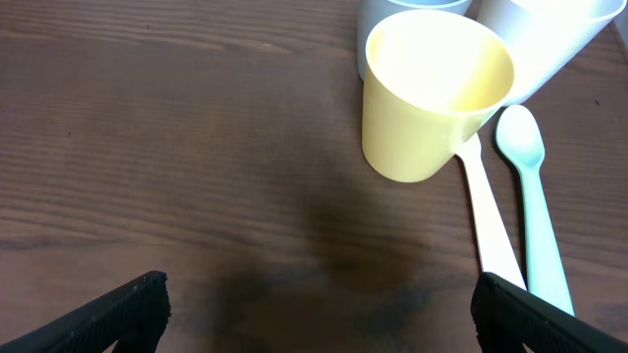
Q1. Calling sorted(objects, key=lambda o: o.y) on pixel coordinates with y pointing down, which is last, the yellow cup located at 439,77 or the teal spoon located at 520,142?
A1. The teal spoon

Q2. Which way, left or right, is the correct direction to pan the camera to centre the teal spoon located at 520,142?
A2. Right

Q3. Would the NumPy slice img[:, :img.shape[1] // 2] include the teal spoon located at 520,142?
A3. No

